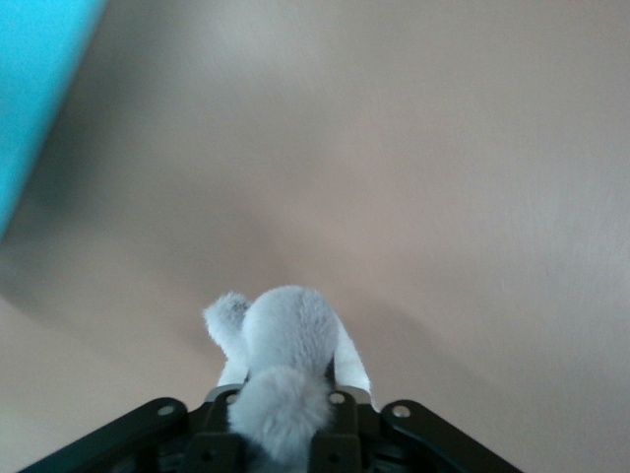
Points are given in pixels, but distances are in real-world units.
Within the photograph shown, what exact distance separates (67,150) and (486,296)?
0.293m

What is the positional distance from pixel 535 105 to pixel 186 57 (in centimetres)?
20.4

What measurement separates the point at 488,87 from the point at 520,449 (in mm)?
220

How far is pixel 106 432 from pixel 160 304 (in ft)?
0.581

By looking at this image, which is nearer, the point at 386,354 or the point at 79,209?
the point at 386,354

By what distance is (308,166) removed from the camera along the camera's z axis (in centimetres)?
23.2

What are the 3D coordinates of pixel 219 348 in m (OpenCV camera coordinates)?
(-0.070, 0.076, 0.268)

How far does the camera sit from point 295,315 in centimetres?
15.2

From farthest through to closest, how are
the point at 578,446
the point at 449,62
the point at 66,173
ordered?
the point at 66,173, the point at 578,446, the point at 449,62

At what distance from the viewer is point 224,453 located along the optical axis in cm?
8.9

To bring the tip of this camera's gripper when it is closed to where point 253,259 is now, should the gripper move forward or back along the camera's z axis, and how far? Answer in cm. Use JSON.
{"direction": "forward", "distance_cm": 8.6}

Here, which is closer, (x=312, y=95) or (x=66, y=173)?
(x=312, y=95)

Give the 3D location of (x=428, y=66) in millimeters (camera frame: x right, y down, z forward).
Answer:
(61, -96, 209)

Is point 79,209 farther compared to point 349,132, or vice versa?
point 79,209

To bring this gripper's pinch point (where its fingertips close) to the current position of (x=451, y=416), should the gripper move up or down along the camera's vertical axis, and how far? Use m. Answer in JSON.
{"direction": "down", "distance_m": 0.050}

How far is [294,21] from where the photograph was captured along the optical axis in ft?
0.717

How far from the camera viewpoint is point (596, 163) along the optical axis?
0.660 feet

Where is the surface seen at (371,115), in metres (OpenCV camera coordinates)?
(0.031, -0.072, 0.220)

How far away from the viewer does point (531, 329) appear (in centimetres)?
22.3

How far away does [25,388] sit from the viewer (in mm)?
313

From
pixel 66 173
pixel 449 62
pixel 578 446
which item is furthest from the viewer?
pixel 66 173

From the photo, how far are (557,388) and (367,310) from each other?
0.122m

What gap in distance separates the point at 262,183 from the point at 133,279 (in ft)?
0.396

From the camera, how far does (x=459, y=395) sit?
0.239 metres

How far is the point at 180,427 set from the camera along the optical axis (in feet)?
0.361

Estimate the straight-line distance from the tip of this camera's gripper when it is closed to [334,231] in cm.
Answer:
10.1

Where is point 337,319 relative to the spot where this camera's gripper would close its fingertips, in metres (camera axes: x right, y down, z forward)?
(0.019, -0.028, 0.002)
